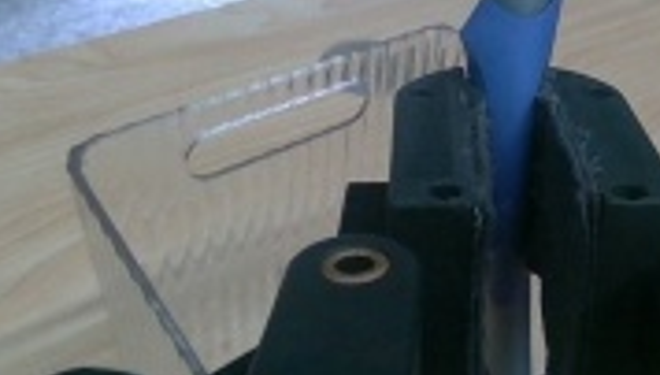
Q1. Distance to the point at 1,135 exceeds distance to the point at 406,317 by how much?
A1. Around 28.7 centimeters deeper.

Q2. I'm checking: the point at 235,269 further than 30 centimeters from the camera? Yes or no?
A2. No

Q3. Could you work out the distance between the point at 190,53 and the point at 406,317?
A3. Roughly 35.7 centimeters.

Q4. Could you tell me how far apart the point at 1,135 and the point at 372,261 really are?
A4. Approximately 31.3 centimeters.

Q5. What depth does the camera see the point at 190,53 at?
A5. It's roughly 40.7 centimeters from the lens.

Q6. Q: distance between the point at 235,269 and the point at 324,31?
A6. Close to 22.7 centimeters.

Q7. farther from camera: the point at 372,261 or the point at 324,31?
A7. The point at 324,31 sits farther back.

